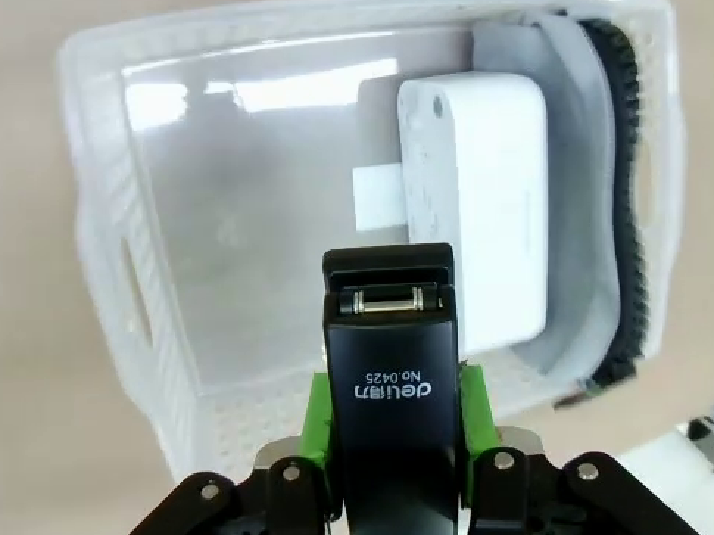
Sanity check: how long is the block really? I need it in centimeters. No need to be exact. Reply in plain English.
13 centimeters or so.
As seen in the photo, which lies farther from the camera: the basket or the stapler? Reply in plain English.
The basket is farther.
